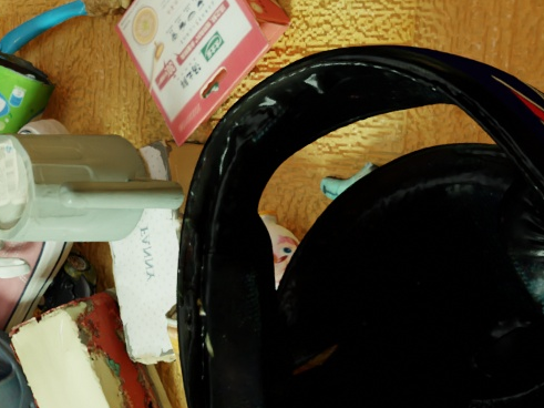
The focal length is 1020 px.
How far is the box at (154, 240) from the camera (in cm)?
79.5
